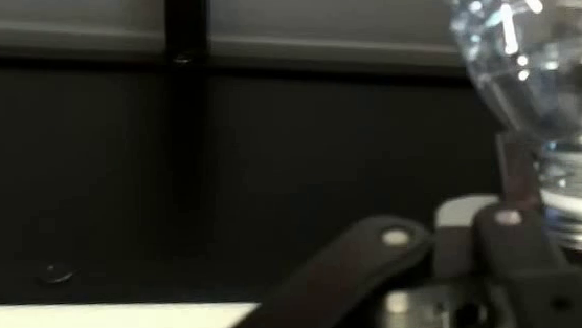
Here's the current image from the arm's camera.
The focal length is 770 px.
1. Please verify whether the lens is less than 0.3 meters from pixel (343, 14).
No
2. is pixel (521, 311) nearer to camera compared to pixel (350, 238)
Yes
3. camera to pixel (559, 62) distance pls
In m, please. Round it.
0.13 meters
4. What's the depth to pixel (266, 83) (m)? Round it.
0.48 meters
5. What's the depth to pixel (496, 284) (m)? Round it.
0.10 meters
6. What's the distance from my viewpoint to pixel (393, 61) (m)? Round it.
0.54 meters
